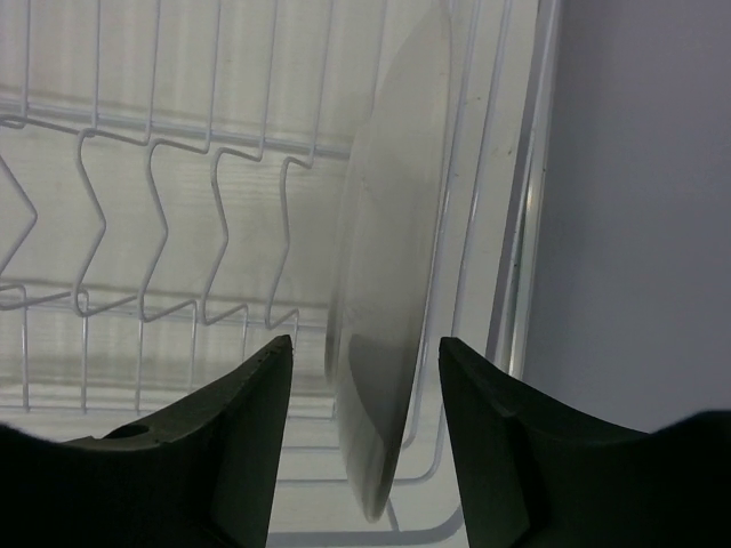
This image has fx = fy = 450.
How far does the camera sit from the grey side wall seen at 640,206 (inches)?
10.8
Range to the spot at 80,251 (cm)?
26.4
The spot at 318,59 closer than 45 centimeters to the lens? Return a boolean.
True
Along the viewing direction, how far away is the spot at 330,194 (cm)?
28.7
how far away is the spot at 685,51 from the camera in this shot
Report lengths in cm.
25.6
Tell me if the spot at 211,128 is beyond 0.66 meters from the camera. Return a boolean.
False
